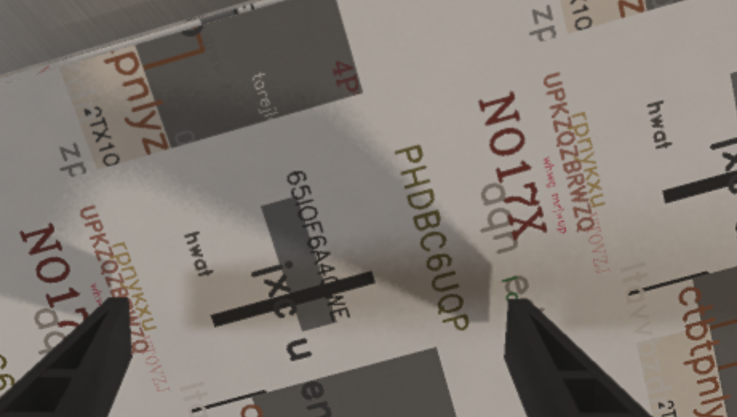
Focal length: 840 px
Prompt: Between the book located at (446, 182) and the spot at pixel (619, 51), how far is it (mm)?
Response: About 39 mm apart.

Prompt: what depth is the book located at (446, 182) at
Report lengths in mm.
Response: 157 mm, roughly.

Prompt: So how far away from us is the spot at pixel (619, 51) in this picture (mm)?
Response: About 150 mm from the camera.

Prompt: How far is the spot at pixel (605, 259) to the spot at pixel (152, 187) (mm)?
Response: They're about 86 mm apart.

Prompt: Estimate how far from the lens the spot at pixel (282, 237) is. Report lengths in mm.
Response: 158 mm.

Prompt: Less than 200 mm between the lens and the spot at pixel (47, 166)? Return a boolean.
Response: true

Prompt: Camera-to-spot at pixel (243, 331) range (mm)?
Response: Somewhere near 164 mm.

Prompt: dist the spot at pixel (243, 331) to the spot at pixel (47, 166) (mm)?
Response: About 48 mm, straight-line.

